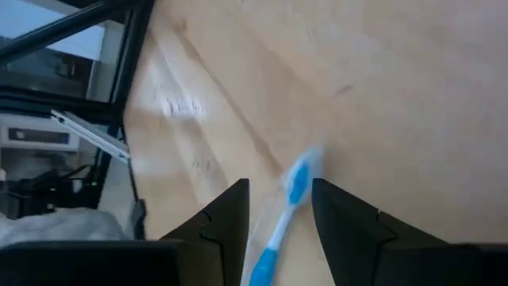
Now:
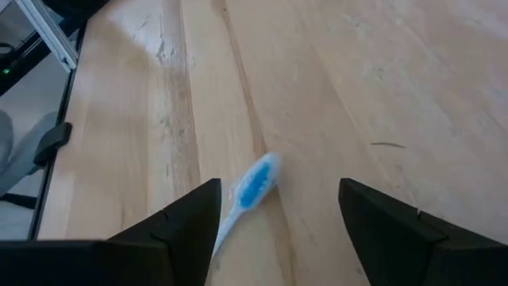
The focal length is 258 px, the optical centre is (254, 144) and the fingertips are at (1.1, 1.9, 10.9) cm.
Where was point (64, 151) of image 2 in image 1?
[147, 220]
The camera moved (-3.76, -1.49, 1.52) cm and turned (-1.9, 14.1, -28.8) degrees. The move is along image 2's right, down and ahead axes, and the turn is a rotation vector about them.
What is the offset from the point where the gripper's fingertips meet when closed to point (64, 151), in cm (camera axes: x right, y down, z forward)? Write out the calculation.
Same point in image 1: (147, 220)
Lens distortion: small
With the camera's turn undone = (147, 220) rotated by (1.9, -14.1, 28.8) degrees = (39, 135)
Disparity in x = 39 - 64 = -25 px
Pixels from centre = 39 - 254 = -215 px
Depth = (focal length · move right - pixels from centre · move ahead) / disparity = (258 · (-3.76) - (-215) · 1.52) / (-25) = (-970.08 - (-326.8)) / (-25) = -643.28 / (-25) = 25.7 cm
Right of the camera ≈ -19.2 cm
Down from the camera ≈ 0.7 cm
From the fingertips = (right, down, depth) - fingertips = (-19.2, 0.7, 25.7) - (1.1, 1.9, 10.9) = (-20.3, -1.2, 14.8) cm
Would the fingertips close on that exact spot? no
